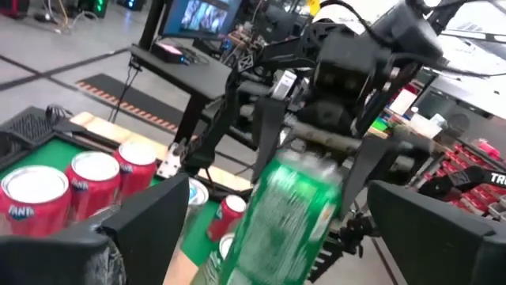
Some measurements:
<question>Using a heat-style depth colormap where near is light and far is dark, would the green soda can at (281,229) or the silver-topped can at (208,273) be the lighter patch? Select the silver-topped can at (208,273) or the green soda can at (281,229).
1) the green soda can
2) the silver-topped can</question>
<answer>1</answer>
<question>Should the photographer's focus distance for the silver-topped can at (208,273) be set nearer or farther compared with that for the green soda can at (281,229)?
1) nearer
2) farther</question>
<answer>2</answer>
